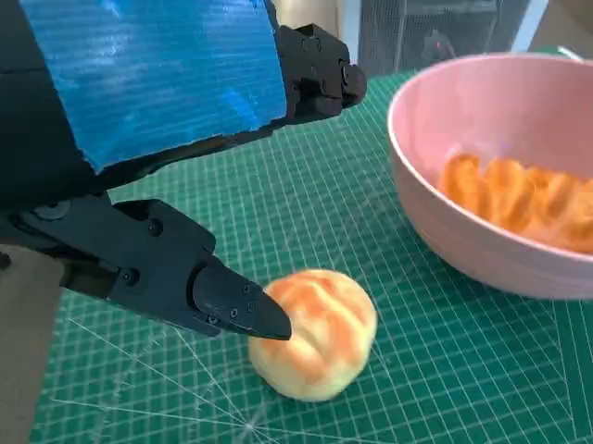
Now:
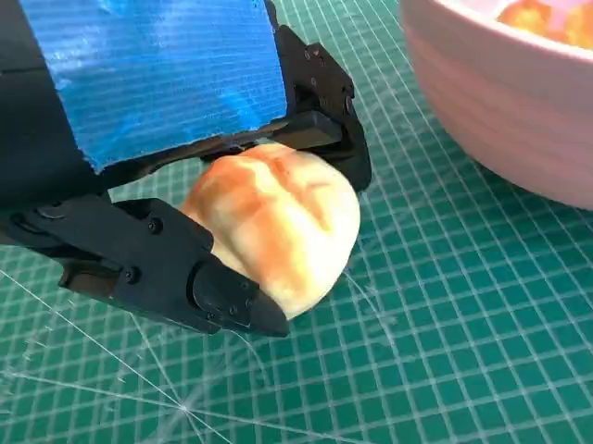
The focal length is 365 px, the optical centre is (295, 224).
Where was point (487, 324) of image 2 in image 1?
[448, 362]
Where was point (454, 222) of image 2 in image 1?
[423, 293]
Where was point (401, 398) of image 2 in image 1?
[397, 412]
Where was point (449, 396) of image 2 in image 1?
[427, 409]
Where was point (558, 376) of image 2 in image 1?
[490, 394]
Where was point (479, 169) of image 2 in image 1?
[438, 256]
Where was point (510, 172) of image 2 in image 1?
[458, 266]
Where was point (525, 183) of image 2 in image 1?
[468, 273]
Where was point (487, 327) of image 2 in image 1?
[448, 364]
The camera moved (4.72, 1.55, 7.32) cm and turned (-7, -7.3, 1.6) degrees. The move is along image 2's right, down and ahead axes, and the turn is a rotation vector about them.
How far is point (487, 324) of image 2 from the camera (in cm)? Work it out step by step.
Match in image 1: (448, 362)
Lens distortion: small
With the camera's turn undone = (448, 362) rotated by (7, 7.3, -1.6) degrees = (502, 315)
Parallax in x = 502 - 487 = 15 px
Pixels from centre = 502 - 295 = 207 px
Depth = (focal length · move right - pixels from centre · move ahead) / parallax = (365 · 4.72 - 207 · 7.32) / 15 = (1722.8 - 1515.24) / 15 = 207.56 / 15 = 13.8 cm
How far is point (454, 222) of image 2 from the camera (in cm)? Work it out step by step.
Match in image 1: (423, 293)
Lens distortion: small
With the camera's turn undone = (423, 293) rotated by (7, 7.3, -1.6) degrees = (477, 246)
Parallax in y = 246 - 222 = 24 px
Pixels from centre = 246 - 224 = 22 px
Depth = (focal length · move down - pixels from centre · move ahead) / parallax = (365 · 1.55 - 22 · 7.32) / 24 = (565.75 - 161.04) / 24 = 404.71 / 24 = 16.9 cm
